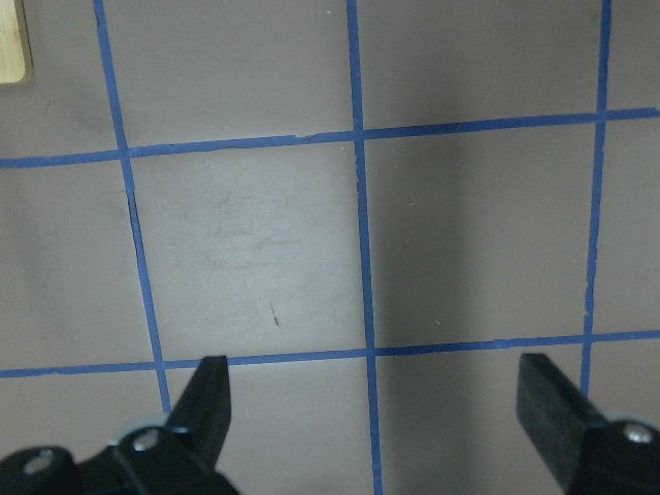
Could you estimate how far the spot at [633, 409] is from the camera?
about 554 mm
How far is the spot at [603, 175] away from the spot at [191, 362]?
about 483 mm
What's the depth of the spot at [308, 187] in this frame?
about 495 mm
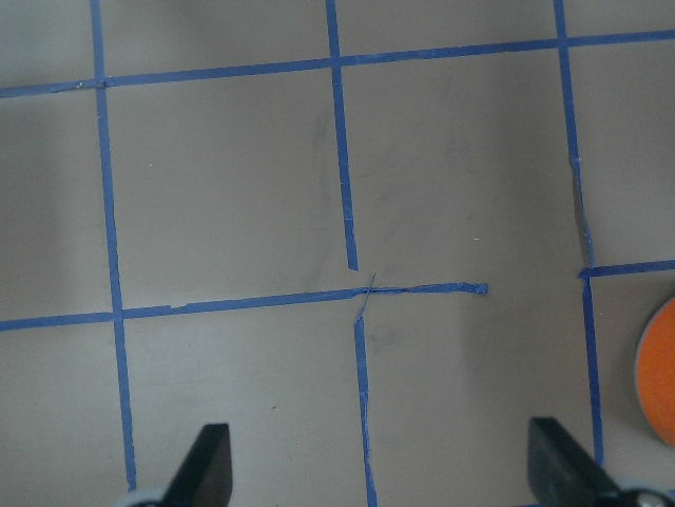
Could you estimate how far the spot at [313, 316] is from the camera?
about 503 mm
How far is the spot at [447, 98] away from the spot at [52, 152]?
about 410 mm
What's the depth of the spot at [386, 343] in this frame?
about 504 mm
